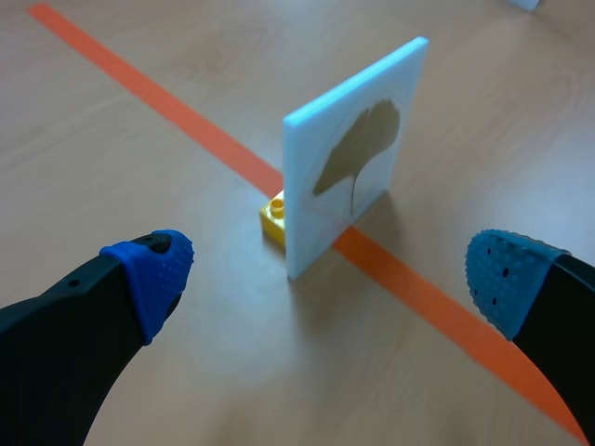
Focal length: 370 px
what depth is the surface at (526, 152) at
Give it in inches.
10.0 in

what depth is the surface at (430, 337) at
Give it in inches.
7.2 in

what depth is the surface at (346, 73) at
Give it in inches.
11.8 in

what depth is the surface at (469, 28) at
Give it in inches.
13.4 in

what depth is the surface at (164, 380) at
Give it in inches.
6.8 in

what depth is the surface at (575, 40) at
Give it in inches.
13.1 in

